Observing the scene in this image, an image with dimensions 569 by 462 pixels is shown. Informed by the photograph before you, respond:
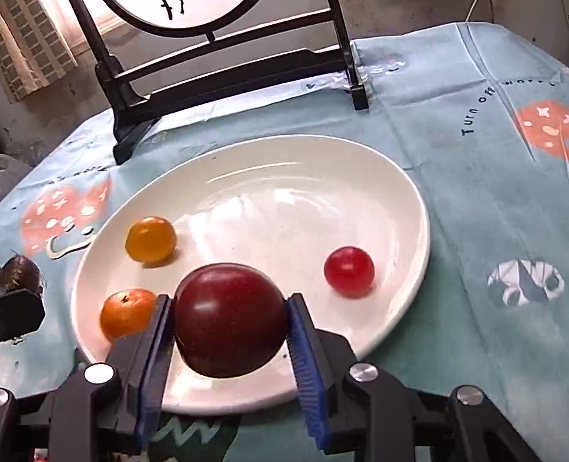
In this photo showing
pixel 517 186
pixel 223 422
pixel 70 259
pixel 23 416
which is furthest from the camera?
pixel 70 259

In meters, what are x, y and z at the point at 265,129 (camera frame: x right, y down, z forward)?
(-0.022, -0.121, 0.422)

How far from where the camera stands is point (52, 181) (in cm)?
48.9

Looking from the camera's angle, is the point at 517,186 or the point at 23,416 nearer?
the point at 23,416

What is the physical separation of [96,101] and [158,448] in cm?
131.4

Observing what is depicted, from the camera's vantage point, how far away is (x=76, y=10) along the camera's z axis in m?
0.392

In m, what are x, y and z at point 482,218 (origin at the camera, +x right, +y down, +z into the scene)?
(0.135, -0.006, 0.221)

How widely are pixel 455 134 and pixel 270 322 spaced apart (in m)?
0.279

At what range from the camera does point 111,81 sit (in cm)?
46.7

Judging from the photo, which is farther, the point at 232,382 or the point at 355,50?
the point at 355,50

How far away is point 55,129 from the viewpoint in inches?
48.85

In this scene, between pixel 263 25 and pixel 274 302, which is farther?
pixel 263 25

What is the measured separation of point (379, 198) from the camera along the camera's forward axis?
264 millimetres

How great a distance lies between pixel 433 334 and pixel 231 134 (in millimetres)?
333

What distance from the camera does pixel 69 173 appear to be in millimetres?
502

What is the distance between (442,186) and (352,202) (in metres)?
0.073

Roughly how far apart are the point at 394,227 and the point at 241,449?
0.549ft

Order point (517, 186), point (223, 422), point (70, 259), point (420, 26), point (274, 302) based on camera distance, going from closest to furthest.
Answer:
point (274, 302) < point (223, 422) < point (517, 186) < point (70, 259) < point (420, 26)

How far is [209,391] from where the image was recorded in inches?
7.31

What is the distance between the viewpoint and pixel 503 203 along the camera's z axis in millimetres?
224

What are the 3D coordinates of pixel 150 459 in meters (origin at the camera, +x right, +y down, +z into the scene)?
(-0.070, 0.131, 0.165)

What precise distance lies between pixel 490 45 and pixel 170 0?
464 millimetres

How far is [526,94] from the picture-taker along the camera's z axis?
1.019 ft
